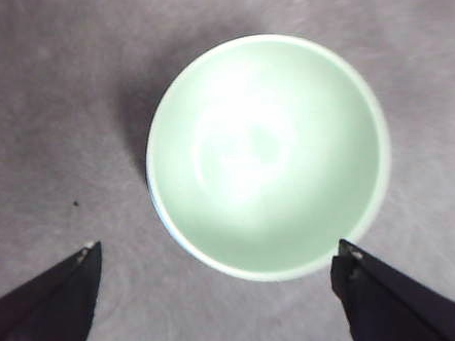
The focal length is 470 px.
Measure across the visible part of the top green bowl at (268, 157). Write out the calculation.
Real size ≈ 15.3 cm
Edge pixels: (268, 35), (268, 281)
Size in the image = 281 - 35 = 246 px
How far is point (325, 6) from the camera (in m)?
0.385
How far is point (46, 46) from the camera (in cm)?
33.1
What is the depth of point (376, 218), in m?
0.371
